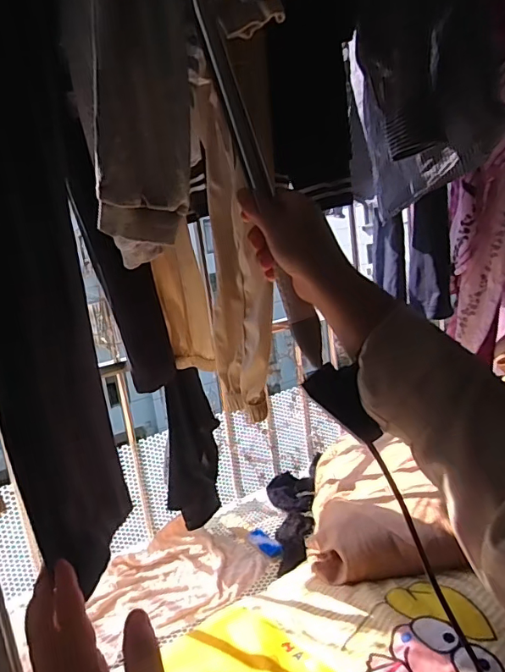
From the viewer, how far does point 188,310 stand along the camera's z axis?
0.928 meters

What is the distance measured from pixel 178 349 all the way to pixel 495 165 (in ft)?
2.544

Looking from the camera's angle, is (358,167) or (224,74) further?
(358,167)

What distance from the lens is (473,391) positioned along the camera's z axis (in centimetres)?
32.4

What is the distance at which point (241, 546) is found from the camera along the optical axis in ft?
3.483

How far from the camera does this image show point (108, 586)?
100.2 cm

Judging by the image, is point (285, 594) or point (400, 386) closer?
point (400, 386)

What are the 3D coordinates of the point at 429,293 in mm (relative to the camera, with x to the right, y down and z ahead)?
(311, -75, 857)

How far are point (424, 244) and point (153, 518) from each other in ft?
2.761

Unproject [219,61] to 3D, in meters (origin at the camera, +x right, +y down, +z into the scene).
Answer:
(-0.030, -0.244, 0.432)

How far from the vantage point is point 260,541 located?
3.440 ft

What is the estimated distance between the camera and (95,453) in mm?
418

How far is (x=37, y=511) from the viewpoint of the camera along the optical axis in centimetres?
33.0

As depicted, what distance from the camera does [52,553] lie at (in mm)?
327

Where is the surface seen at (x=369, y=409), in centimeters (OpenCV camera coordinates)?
(8.6, 5.4, 35.8)

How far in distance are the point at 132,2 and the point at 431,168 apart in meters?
0.488

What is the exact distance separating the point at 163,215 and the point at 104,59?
153 millimetres

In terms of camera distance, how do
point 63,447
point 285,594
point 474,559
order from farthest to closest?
point 285,594 → point 63,447 → point 474,559

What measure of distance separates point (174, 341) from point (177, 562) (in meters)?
0.491

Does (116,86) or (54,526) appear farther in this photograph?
(116,86)

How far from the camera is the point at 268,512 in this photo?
1212mm

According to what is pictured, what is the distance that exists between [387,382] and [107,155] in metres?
0.350

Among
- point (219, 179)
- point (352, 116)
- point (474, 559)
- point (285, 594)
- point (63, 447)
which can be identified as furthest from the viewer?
point (352, 116)
